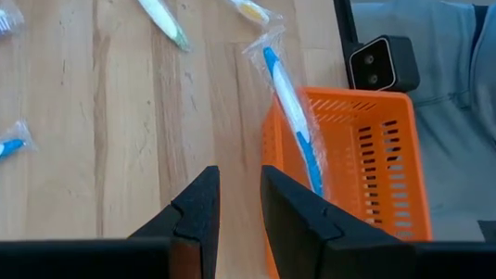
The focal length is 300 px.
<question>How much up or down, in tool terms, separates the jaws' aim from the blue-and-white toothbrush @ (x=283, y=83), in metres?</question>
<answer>Up: 0.013m.</answer>
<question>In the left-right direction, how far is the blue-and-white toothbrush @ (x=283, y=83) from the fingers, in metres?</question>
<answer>Right: 0.037m.</answer>
